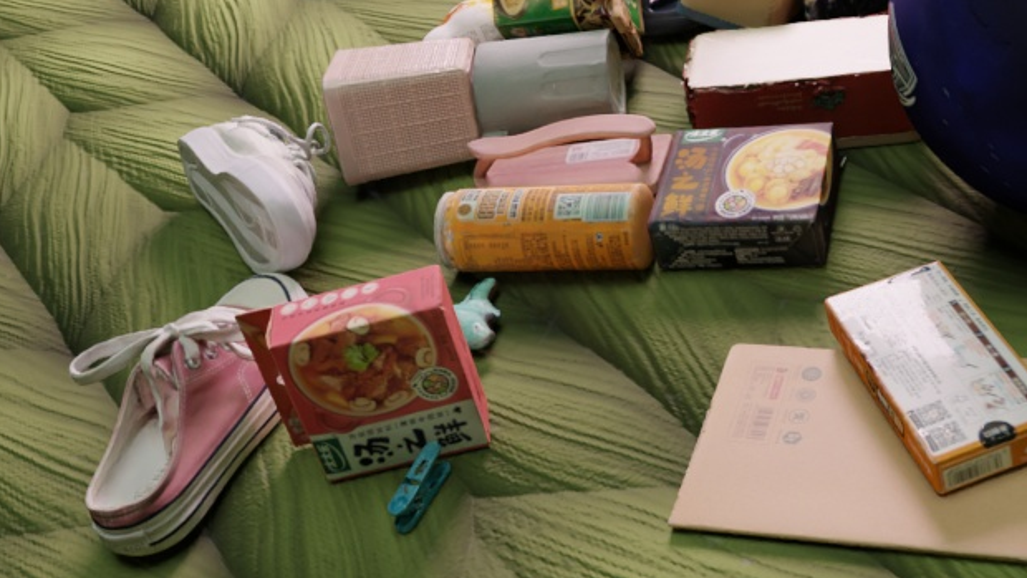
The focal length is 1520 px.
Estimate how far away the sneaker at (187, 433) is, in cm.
96.2
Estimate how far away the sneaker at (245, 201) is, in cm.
114.5
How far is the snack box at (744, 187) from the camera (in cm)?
103.1
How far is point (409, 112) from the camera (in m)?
1.141
